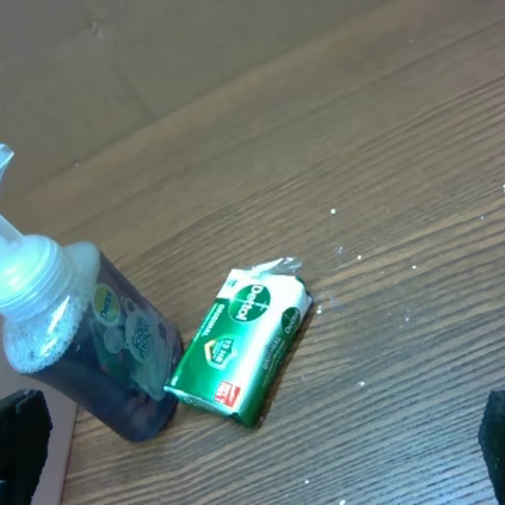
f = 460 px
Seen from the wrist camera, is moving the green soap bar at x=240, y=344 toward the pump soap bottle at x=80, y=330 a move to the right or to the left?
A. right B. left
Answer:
B.
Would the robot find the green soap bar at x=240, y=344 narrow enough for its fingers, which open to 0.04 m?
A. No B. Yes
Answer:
A.
